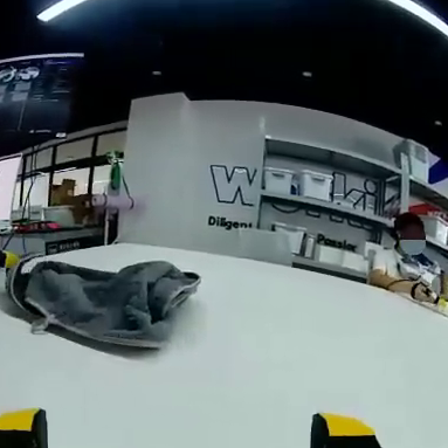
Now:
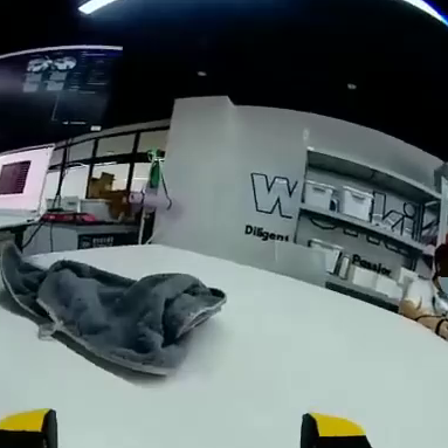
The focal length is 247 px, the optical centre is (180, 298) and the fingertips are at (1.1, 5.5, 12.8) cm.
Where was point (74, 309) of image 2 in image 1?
[62, 302]
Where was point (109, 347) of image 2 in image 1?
[101, 331]
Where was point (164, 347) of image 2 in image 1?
[153, 324]
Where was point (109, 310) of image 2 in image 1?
[94, 301]
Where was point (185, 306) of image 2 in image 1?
[166, 287]
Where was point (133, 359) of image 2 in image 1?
[126, 337]
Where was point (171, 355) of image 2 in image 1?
[160, 329]
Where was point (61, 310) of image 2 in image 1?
[50, 305]
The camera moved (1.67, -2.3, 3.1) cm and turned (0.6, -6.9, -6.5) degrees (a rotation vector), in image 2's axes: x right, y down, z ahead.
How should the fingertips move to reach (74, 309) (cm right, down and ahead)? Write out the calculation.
Same point in image 1: (62, 302)
Lens distortion: too large to triangulate
Estimated depth ≈ 31.5 cm
Right of the camera ≈ -14.5 cm
Down from the camera ≈ 1.5 cm
From the fingertips = (right, down, depth) - fingertips = (-14.5, 1.5, 31.5) - (1.1, 5.5, 12.8) = (-15.6, -4.0, 18.7) cm
Would closing now pinch that exact spot? no
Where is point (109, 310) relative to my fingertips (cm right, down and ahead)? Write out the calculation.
Same point in image 1: (94, 301)
Lens distortion: small
Without the rotation = (94, 301) rotated by (-0.6, 6.9, 6.5) degrees = (126, 296)
Disparity in x = 126 - 109 = 17 px
Pixels from centre = 126 - 180 = -54 px
Depth = (focal length · move right - pixels from centre · move ahead) / disparity = (247 · 1.67 - (-54) · 3.1) / 17 = (412.49 - (-167.4)) / 17 = 579.89 / 17 = 34.1 cm
Right of the camera ≈ -10.1 cm
Down from the camera ≈ 1.7 cm
From the fingertips = (right, down, depth) - fingertips = (-10.1, 1.7, 34.1) - (1.1, 5.5, 12.8) = (-11.2, -3.8, 21.3) cm
Would closing now pinch that exact spot? no
